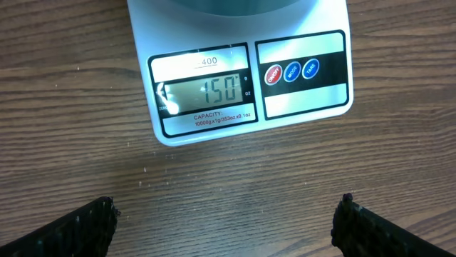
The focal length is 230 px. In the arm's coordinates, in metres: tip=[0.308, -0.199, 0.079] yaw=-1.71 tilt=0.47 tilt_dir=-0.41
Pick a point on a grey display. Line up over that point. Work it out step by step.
Grey display: pixel (203, 91)
Where the gripper would land: (212, 171)
Gap right in the picture: about -0.008 m
Gap up in the picture: about 0.059 m
Picture right, in the arm's axes = (cos(yaw), sin(yaw)) = (cos(-1.71), sin(-1.71)) = (-0.139, -0.990)
Picture up, in the arm's axes = (-sin(yaw), cos(yaw)) = (0.990, -0.139)
Move = gap right * picture right + gap up * picture up = -0.008 * (-0.139, -0.990) + 0.059 * (0.990, -0.139) = (0.060, 0.000) m
Goal = tip + move = (0.308, -0.199) + (0.060, 0.000) = (0.368, -0.199) m
Distance to move = sqrt(0.060^2 + 0.000^2) = 0.060 m
Lined up before moving (within 0.02 m)? 0.060 >= 0.02, so no
